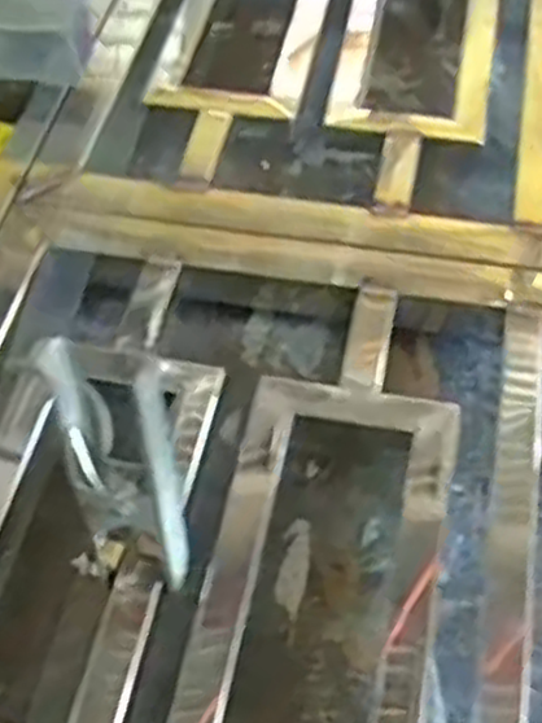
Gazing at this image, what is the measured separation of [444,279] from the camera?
0.669m

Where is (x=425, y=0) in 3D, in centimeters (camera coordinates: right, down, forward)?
(14.3, -33.2, 90.3)

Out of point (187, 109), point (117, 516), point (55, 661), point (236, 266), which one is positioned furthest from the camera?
point (187, 109)

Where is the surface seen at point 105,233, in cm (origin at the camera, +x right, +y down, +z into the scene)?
(-11.9, -9.2, 69.5)

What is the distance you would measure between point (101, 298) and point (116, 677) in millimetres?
311

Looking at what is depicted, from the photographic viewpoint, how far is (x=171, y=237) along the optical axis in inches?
27.08

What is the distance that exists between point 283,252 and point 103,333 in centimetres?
14.5

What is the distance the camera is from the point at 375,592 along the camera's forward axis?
1.892 feet

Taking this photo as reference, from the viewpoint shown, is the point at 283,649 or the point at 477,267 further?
the point at 477,267

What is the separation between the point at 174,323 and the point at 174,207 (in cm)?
8.4

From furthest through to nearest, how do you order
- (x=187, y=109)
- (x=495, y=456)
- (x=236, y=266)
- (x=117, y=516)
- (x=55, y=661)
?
(x=187, y=109)
(x=236, y=266)
(x=495, y=456)
(x=55, y=661)
(x=117, y=516)

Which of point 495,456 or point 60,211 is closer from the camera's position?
point 495,456

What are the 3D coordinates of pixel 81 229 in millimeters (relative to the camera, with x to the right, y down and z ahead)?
(-137, -95, 695)

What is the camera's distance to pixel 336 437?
0.634 meters

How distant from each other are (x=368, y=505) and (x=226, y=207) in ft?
0.795

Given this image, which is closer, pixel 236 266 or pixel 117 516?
pixel 117 516

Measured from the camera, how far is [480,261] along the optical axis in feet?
2.200

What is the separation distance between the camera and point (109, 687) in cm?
50.6

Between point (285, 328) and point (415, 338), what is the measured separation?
0.305 ft

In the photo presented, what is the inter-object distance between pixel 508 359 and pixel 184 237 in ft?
0.792

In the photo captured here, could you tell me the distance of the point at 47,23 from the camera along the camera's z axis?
2.348ft

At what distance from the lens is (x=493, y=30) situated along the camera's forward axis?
0.845m

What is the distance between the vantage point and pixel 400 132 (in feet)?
2.493
